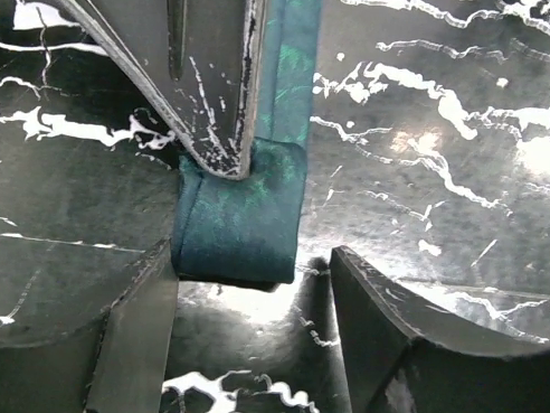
What's the camera's distance to the surface at (x=531, y=327)?
A. 0.166 meters B. 0.058 meters C. 0.082 meters D. 0.117 meters

A

Need depth of the surface at (x=517, y=223) from the camera.
A. 0.098 meters B. 0.177 meters

B

What's the depth of the surface at (x=271, y=303) in this frame?
A. 0.154 meters B. 0.309 meters

A

Is it the case that the surface at (x=242, y=127) is closer to the camera than the surface at (x=417, y=322)?
A. Yes B. No

B

